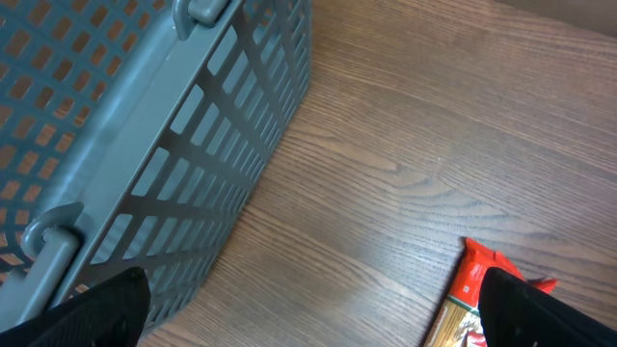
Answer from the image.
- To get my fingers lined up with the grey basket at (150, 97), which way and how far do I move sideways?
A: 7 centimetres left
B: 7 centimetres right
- A: 7 centimetres left
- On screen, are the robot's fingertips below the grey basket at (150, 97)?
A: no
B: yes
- B: yes
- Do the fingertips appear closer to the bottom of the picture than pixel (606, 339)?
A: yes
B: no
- B: no
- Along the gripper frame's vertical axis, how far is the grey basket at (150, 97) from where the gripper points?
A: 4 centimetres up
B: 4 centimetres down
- A: 4 centimetres up
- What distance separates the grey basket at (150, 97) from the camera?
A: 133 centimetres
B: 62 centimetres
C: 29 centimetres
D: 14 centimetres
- D: 14 centimetres
